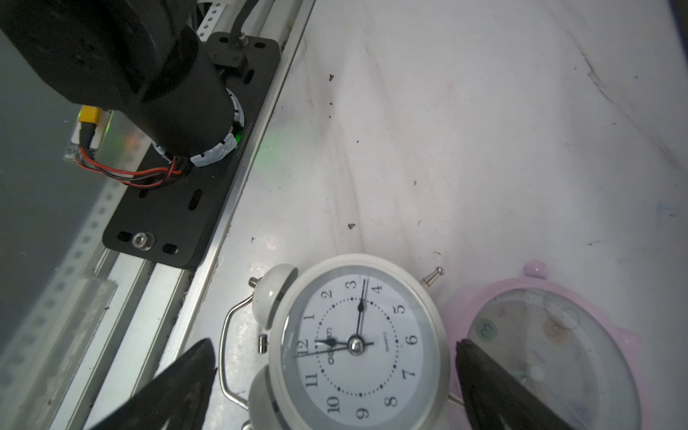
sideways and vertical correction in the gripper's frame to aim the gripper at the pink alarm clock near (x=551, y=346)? 11.0 centimetres right, 2.4 centimetres down.
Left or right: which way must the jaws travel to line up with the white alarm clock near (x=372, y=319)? Right.
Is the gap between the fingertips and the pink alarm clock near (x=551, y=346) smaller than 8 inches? Yes.
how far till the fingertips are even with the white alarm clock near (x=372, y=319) Around 1.5 centimetres.
